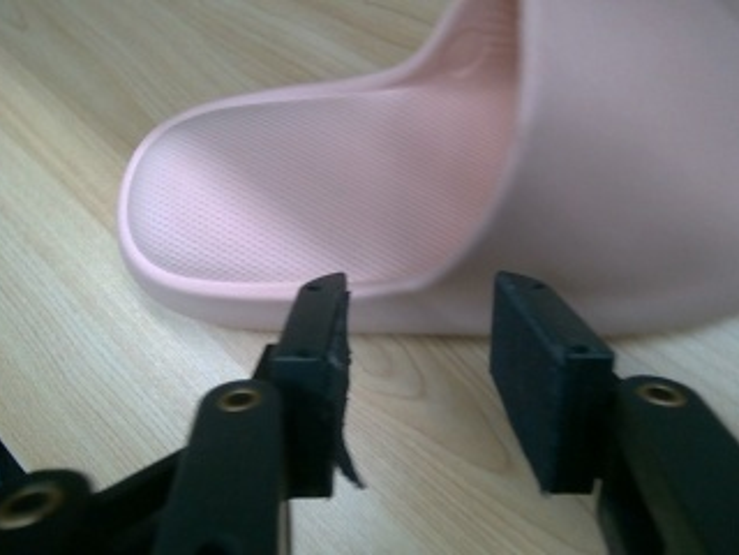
Is there a slipper in view? Return JSON.
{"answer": true}

Locate the table and estimate the distance from the camera (centimeters). Return JSON.
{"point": [42, 209], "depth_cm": 21.7}

